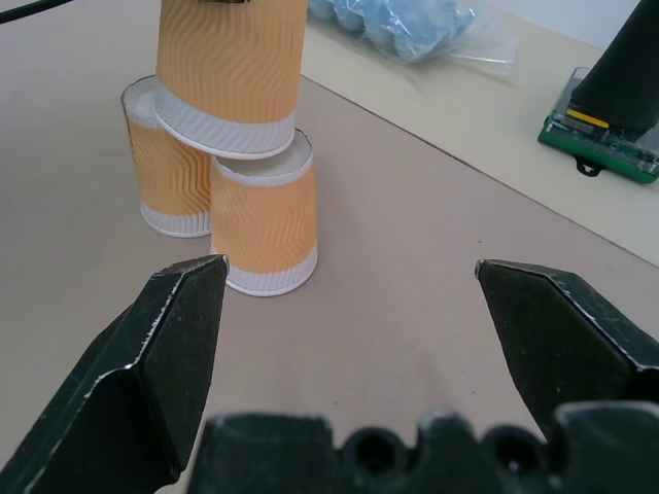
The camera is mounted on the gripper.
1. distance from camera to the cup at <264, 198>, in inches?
8.4 inches
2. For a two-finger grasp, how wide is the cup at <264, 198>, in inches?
2.4 inches
